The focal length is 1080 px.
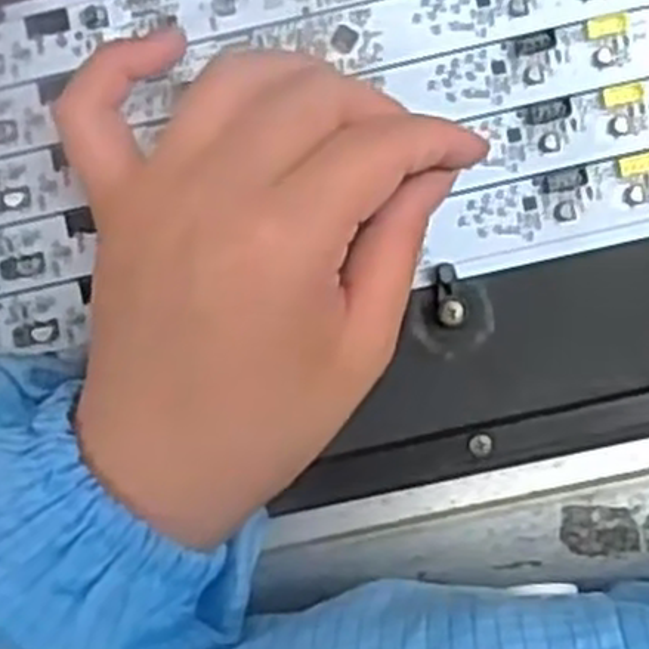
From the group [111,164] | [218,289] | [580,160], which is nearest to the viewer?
[218,289]

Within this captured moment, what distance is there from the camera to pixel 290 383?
0.283 meters

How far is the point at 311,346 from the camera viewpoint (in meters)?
0.283

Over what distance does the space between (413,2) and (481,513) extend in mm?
163

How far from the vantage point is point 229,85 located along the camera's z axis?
11.80 inches

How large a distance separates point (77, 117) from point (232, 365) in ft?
0.283

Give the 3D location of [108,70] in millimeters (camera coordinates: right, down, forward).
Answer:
(-62, -73, 307)

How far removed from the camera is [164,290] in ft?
0.928

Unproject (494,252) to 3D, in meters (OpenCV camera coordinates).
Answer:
(0.054, -0.023, 0.343)

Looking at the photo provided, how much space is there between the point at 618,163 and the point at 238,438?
0.147 meters

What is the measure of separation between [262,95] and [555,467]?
0.479 feet

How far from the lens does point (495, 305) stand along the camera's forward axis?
1.129 ft

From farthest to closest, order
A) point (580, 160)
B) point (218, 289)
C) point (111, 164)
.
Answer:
point (580, 160) → point (111, 164) → point (218, 289)

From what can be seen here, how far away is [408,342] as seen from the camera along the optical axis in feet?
1.140

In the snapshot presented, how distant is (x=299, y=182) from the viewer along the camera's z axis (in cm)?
27.9

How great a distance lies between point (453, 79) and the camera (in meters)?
0.340

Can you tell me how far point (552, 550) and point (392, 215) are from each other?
0.377ft

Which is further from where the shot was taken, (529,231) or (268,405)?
(529,231)

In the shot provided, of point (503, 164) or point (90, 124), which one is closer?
point (90, 124)

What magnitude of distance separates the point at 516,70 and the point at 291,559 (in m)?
0.168

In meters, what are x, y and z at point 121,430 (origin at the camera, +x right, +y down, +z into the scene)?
(-0.053, 0.027, 0.295)

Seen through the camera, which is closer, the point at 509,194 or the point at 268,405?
the point at 268,405

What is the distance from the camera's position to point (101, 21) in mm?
352
